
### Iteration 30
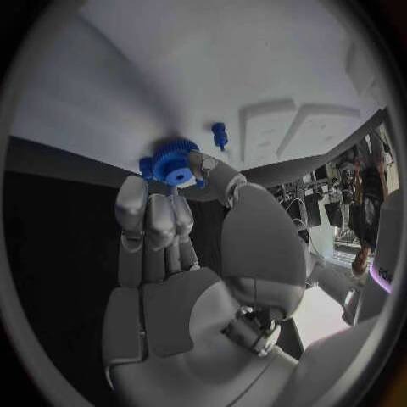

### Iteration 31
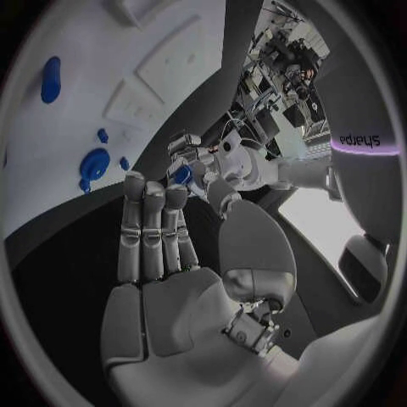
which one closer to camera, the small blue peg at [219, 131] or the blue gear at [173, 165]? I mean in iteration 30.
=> the small blue peg
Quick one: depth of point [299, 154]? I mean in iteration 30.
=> 17.6 centimeters
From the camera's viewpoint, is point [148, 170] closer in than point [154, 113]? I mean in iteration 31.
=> no
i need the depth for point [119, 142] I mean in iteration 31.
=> 18.1 centimeters
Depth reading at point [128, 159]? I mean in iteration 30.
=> 12.4 centimeters
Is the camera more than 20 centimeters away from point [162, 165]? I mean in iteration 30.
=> no
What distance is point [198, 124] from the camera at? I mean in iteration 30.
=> 9.9 centimeters
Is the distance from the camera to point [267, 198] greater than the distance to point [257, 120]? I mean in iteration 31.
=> yes
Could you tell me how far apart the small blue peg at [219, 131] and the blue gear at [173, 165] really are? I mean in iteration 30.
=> 5.7 centimeters
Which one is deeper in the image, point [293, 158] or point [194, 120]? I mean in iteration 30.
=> point [293, 158]
